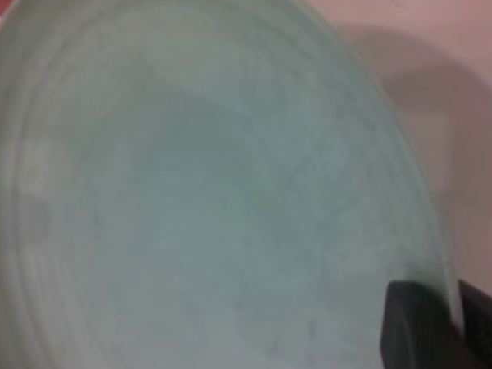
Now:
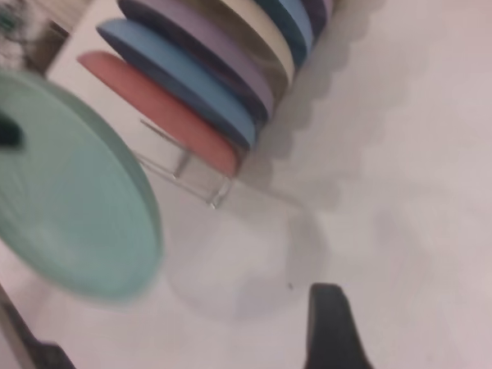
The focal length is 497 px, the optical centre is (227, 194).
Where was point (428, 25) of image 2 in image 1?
out of view
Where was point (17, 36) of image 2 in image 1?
out of view
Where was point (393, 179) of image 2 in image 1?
out of view
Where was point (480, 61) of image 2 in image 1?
out of view
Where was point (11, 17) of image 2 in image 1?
out of view
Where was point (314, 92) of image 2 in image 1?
out of view
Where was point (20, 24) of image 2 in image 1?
out of view
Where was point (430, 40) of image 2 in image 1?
out of view
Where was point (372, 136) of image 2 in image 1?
out of view
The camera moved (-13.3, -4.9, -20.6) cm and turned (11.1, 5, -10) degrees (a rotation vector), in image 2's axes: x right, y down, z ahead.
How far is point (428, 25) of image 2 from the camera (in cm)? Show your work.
Match in image 1: out of view, so can't triangulate
Estimated depth ≈ 48.6 cm
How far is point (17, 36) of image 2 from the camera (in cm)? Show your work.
Match in image 1: out of view, so can't triangulate
Estimated depth ≈ 224.6 cm
